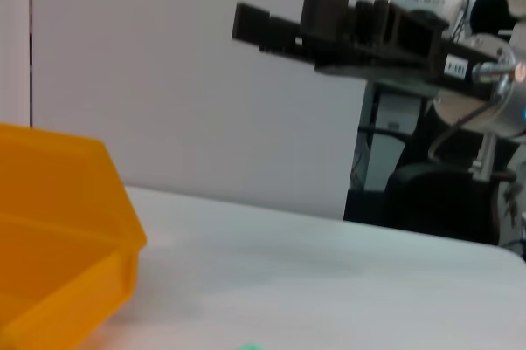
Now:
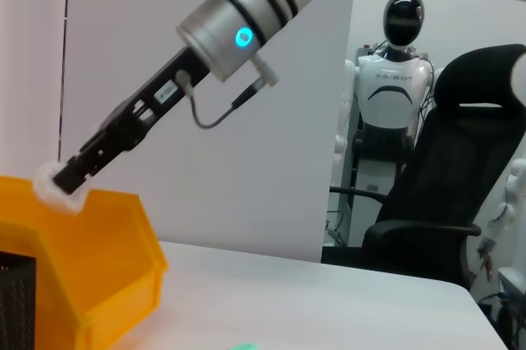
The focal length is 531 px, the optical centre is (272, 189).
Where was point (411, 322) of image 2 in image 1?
[460, 306]
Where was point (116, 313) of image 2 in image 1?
[61, 317]
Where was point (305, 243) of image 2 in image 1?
[324, 195]
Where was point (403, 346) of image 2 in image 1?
[455, 344]
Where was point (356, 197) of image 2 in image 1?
[375, 136]
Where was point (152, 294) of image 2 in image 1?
[122, 279]
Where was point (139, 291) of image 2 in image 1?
[100, 280]
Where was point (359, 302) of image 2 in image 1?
[393, 276]
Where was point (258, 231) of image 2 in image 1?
[269, 181]
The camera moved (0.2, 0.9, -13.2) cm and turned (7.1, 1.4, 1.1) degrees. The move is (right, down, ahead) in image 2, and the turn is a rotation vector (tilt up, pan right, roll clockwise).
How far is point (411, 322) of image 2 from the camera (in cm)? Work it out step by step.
In image 1: (460, 306)
Lens distortion: small
Corrected for the turn = (460, 306) rotated by (-7.1, -1.4, -1.1) degrees = (455, 372)
Disparity in y = 372 − 322 = 50 px
Pixels from centre = 372 − 189 = 183 px
Depth = (focal length × move down − pixels from centre × move ahead) / disparity = (531 × 0.9 − 183 × (-13.2)) / 50 = (477.9 − (-2415.6)) / 50 = 2893.5 / 50 = 57.9 cm
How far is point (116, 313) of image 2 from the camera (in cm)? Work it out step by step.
In image 1: (61, 317)
Lens distortion: small
Corrected for the turn = (61, 317) rotated by (-7.1, -1.4, -1.1) degrees = (40, 395)
Disparity in y = 395 − 313 = 82 px
Pixels from centre = 395 − 189 = 206 px
Depth = (focal length × move down − pixels from centre × move ahead) / disparity = (531 × 0.9 − 206 × (-13.2)) / 82 = (477.9 − (-2719.2)) / 82 = 3197.1 / 82 = 39.0 cm
